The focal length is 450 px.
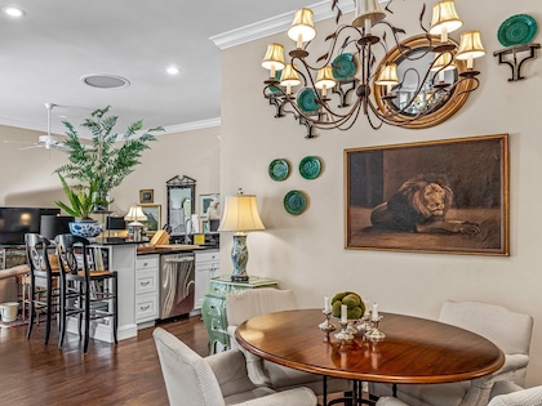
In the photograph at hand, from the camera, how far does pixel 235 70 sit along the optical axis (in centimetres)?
422

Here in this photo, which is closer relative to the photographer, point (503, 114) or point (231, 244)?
point (503, 114)

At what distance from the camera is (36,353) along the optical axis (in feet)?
13.4

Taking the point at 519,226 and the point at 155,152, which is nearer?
the point at 519,226

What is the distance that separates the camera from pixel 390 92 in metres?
3.37

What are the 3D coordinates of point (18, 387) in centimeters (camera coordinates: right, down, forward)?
(-196, 143, 329)

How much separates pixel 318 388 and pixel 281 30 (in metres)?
2.89

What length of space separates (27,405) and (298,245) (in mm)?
2376

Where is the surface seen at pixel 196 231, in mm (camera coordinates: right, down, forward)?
(-1259, 469, 7411)

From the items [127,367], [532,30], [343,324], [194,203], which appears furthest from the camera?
[194,203]

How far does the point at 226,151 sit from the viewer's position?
427cm

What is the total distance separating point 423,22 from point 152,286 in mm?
3884

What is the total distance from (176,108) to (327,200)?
3955mm

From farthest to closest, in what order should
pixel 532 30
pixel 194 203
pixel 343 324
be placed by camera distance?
pixel 194 203 → pixel 532 30 → pixel 343 324

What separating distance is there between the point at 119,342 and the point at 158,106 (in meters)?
3.61

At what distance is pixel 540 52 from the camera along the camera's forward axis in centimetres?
302

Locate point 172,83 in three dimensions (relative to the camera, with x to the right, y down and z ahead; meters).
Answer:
(-1.26, -1.52, 5.56)

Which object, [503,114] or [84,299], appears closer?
[503,114]

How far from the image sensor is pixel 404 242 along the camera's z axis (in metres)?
3.39

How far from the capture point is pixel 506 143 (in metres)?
3.08

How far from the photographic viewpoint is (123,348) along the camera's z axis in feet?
14.4

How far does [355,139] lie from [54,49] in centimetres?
307

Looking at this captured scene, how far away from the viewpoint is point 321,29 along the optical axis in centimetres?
379
